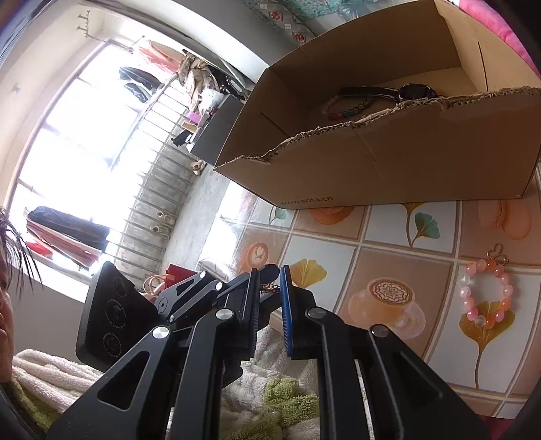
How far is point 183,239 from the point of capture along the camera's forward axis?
77.49 inches

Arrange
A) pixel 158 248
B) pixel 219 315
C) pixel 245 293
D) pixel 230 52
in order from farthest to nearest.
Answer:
pixel 158 248
pixel 230 52
pixel 245 293
pixel 219 315

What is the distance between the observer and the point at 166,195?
2.306 m

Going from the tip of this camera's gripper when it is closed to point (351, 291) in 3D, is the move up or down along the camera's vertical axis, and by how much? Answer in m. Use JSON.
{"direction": "down", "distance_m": 0.026}

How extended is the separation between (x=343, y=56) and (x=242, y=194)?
29.9cm

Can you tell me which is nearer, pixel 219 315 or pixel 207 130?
pixel 219 315

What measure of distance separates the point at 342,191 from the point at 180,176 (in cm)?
254.7

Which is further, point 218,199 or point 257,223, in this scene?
point 218,199

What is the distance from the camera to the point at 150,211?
7.204ft

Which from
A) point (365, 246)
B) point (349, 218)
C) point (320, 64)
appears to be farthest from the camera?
point (320, 64)

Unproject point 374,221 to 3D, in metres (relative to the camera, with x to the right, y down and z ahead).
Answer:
(0.103, -0.002, 0.185)

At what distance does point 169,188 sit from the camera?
2320 mm

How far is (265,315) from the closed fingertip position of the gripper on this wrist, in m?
0.026

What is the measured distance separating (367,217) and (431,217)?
0.221 ft

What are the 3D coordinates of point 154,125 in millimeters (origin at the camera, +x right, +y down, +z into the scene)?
(-1394, -1196, 2054)

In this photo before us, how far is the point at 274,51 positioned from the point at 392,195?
1.895 metres

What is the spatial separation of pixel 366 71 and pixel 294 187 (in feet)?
0.738

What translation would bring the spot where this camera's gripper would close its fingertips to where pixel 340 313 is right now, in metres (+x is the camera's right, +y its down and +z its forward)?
(0.066, 0.047, 0.044)

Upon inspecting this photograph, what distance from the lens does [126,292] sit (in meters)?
0.138

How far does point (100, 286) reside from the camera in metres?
0.111

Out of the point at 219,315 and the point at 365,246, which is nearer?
the point at 219,315

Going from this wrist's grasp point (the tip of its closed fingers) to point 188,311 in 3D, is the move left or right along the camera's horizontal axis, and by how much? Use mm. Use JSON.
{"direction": "left", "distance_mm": 66}

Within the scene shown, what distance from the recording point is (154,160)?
2.144m

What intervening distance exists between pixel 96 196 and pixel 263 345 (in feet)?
8.016

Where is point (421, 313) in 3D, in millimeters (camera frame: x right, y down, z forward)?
(121, 71, 120)

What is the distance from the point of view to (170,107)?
2135mm

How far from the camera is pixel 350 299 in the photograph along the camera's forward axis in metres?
0.173
